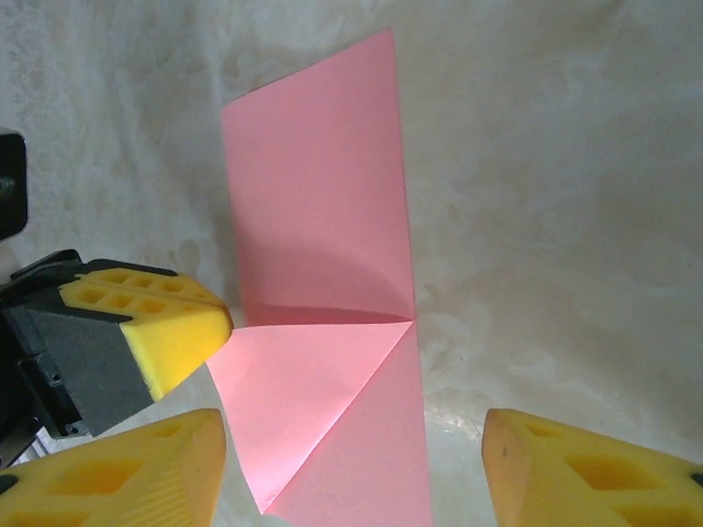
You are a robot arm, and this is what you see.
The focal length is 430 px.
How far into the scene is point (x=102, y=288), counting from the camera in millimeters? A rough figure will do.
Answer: 174 millimetres
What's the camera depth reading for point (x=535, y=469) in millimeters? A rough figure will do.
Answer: 69 millimetres
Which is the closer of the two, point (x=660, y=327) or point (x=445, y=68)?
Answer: Point (x=660, y=327)
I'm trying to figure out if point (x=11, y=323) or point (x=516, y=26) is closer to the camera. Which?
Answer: Point (x=516, y=26)
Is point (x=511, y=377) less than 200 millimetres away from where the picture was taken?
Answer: Yes
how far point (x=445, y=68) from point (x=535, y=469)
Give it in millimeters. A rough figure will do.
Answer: 109 millimetres
